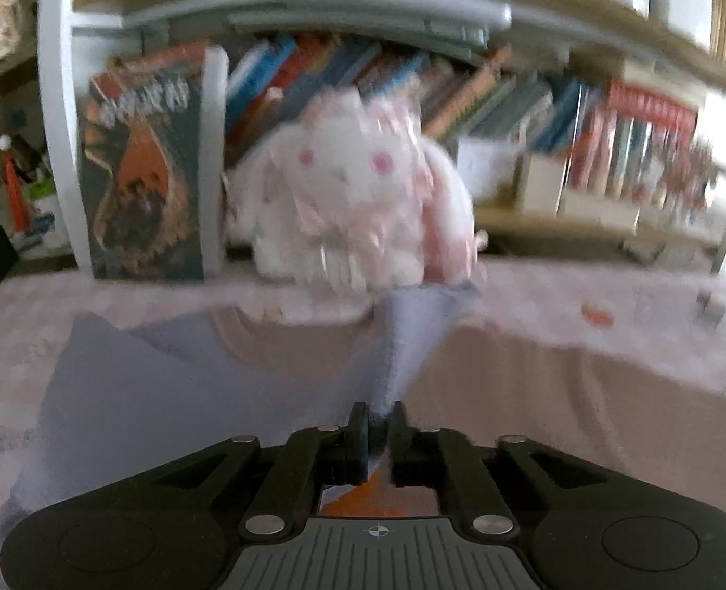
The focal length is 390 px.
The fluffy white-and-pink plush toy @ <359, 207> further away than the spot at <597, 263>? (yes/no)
no

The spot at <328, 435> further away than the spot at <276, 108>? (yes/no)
no

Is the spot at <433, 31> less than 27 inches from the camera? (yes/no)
yes

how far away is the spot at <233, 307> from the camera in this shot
approximately 11.8 inches

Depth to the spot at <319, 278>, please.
approximately 13.2 inches

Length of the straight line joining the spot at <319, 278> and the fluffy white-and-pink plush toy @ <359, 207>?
approximately 2.8 inches

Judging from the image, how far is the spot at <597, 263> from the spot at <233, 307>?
approximately 16.7 inches

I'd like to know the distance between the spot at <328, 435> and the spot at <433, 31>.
approximately 15.0 inches

